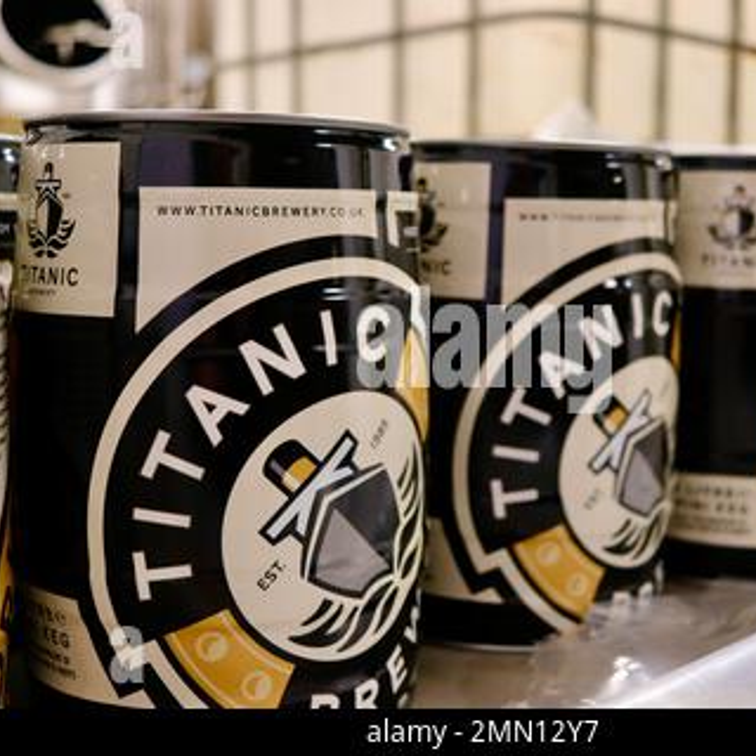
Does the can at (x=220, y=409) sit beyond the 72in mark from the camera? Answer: Nope
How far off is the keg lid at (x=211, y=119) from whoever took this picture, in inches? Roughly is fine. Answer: 29in
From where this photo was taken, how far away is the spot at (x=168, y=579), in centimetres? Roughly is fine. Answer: 77cm
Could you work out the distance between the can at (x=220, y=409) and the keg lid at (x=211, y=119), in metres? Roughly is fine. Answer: 0.12m
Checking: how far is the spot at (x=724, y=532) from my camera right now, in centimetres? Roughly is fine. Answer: 101cm
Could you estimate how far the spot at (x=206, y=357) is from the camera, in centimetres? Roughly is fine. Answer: 75cm
